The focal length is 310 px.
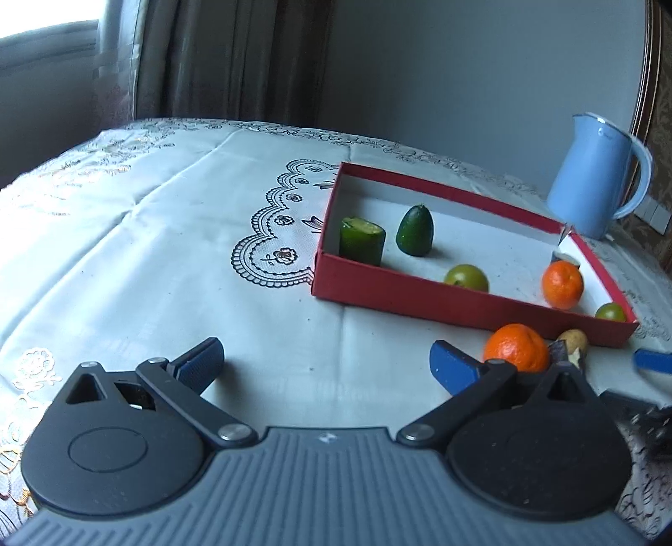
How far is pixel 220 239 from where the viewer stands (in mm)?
234

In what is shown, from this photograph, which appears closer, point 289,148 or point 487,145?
point 289,148

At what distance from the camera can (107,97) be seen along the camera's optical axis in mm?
533

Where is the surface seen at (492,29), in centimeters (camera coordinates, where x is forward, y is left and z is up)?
(77.8, -59.6, 87.0)

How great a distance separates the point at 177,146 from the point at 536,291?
0.498 m

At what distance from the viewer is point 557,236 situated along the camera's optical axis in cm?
33.4

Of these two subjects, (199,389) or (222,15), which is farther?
(222,15)

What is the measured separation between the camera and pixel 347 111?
1.180 meters

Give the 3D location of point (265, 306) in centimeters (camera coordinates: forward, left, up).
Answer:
(18.5, 3.8, -2.4)

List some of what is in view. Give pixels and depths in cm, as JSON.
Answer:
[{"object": "cut cucumber chunk", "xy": [362, 240], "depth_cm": 20.9}, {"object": "red box", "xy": [399, 290], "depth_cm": 18.3}, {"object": "loose orange", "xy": [518, 347], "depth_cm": 14.5}, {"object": "embroidered tablecloth", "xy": [168, 252], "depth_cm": 20.9}]

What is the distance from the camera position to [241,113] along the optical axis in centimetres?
86.3

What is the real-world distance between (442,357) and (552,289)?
0.591 feet

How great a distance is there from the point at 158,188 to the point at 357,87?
1.086 meters

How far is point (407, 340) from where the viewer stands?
0.181 m

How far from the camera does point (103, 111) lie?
550mm

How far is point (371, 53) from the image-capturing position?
1019 millimetres

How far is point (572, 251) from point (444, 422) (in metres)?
0.380

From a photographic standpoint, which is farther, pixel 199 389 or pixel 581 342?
pixel 581 342
